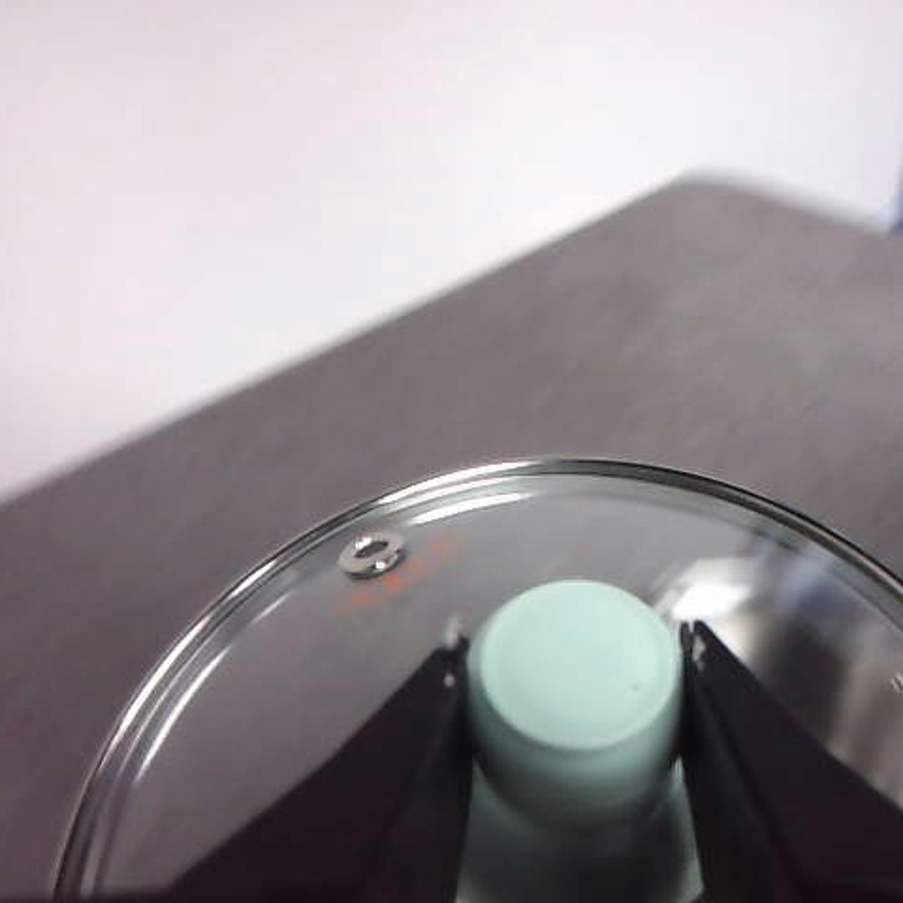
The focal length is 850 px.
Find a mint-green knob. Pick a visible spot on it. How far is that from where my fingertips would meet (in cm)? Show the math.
Where the fingertips would meet: pixel (583, 657), depth ≈ 12.3 cm
Mint-green knob: pixel (572, 666), depth ≈ 10.9 cm
Forward = object depth - fingertip depth = 10.9 - 12.3 = -1.4 cm
Right of the fingertips ≈ -0.1 cm
Down from the fingertips ≈ -0.2 cm
Straight-line distance = sqrt(forward^2 + right^2 + down^2) = sqrt((-1.4)^2 + (-0.1)^2 + (-0.2)^2) = 1.4 cm
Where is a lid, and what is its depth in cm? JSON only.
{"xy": [301, 649], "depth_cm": 16.4}
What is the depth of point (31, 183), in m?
0.467
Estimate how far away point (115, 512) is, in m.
0.526
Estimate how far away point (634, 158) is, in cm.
86.4
